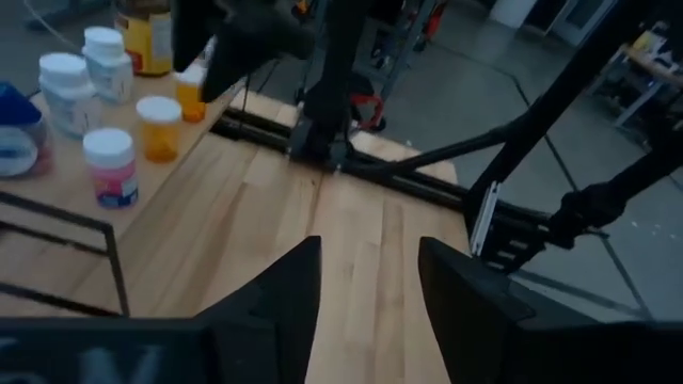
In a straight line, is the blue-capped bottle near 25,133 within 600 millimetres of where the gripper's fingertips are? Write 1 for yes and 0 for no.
1
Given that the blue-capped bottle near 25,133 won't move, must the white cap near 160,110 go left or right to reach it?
left
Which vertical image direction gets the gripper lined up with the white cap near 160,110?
up
